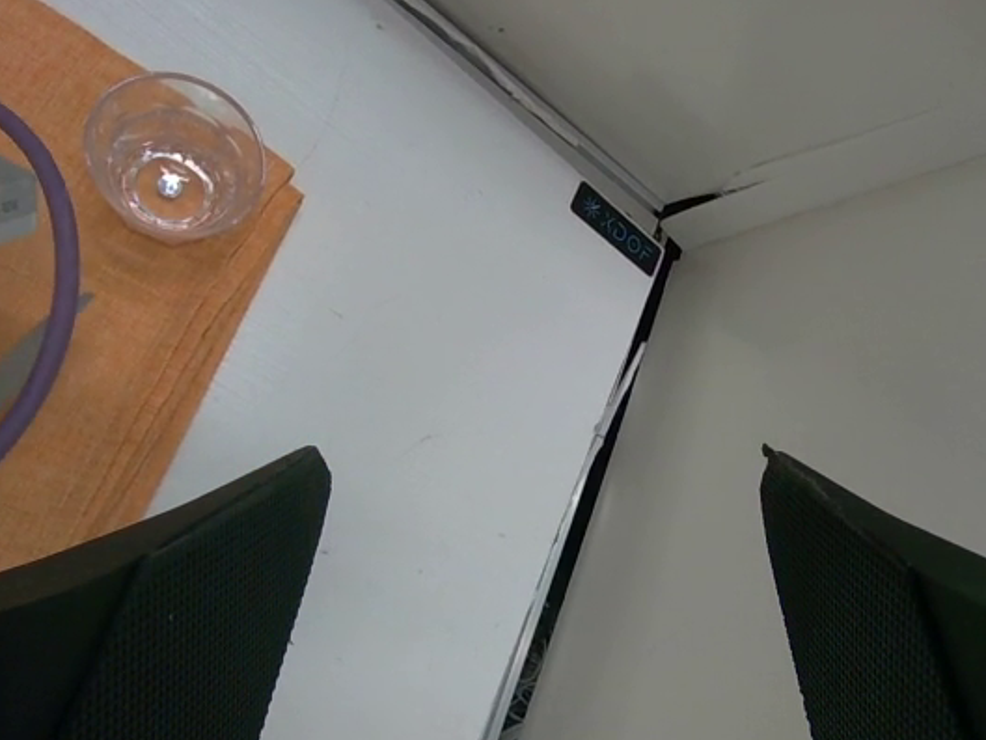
[INFO] claw tip to the placemat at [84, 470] distance: 36.8 cm
